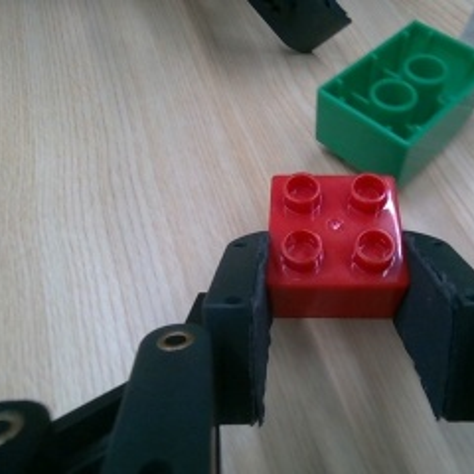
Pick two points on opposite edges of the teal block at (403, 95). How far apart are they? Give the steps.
Physical size ≈ 4.9 cm
Edges: (342, 157), (457, 42)
Size in the image = √((457 − 342)² + (157 − 42)²) = 163 px
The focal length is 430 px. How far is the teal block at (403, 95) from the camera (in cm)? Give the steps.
Depth = focal length × physical size ÷ size in the image = 430 × 4.9 ÷ 163 = 12.9 cm
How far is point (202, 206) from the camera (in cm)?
12.8
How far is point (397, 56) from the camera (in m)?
0.132
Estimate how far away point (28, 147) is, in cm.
14.1
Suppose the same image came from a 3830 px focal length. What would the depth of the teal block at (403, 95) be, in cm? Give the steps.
Depth = focal length × physical size ÷ size in the image = 3830 × 4.9 ÷ 163 = 115.1 cm
